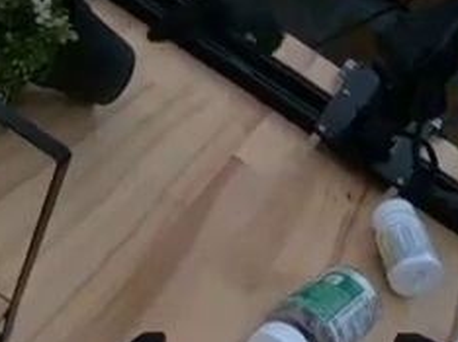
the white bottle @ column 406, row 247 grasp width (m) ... 0.046
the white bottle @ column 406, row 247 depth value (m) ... 0.606
